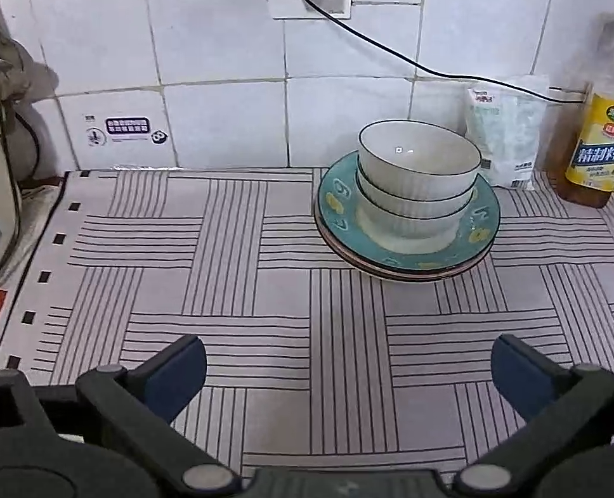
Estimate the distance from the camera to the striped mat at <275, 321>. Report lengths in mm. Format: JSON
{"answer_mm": 450}
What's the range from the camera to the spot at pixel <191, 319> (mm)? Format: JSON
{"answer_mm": 453}
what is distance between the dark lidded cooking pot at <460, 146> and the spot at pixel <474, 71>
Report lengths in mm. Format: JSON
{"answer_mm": null}
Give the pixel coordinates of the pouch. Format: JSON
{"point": [507, 137]}
